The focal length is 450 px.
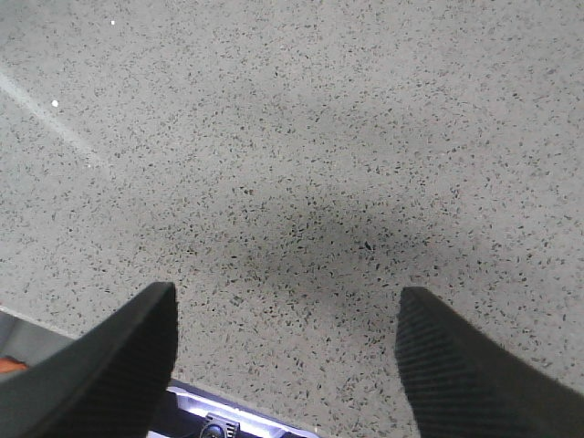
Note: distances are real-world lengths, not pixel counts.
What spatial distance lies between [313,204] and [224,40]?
0.152m

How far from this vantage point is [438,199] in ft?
0.891

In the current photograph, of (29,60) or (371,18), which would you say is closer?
(371,18)

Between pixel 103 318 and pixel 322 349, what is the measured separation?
0.134 metres

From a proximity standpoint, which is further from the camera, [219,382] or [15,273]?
[15,273]

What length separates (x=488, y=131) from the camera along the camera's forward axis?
283mm

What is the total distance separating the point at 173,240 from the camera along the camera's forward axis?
286mm

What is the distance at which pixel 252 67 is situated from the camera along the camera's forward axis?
32.8cm

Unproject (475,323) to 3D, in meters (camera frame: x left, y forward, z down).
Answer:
(-0.100, 0.242, 0.062)

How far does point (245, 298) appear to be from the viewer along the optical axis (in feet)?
0.870

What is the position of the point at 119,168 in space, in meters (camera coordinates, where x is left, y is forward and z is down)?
(0.118, 0.312, -0.028)

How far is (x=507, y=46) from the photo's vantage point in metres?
0.304

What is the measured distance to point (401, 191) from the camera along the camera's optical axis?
0.909 feet

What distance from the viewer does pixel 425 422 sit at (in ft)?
0.327

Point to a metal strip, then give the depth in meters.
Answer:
(228,420), 0.250 meters

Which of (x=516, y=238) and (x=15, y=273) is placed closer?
(x=516, y=238)

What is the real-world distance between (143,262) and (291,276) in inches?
3.73

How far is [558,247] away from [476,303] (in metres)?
0.056
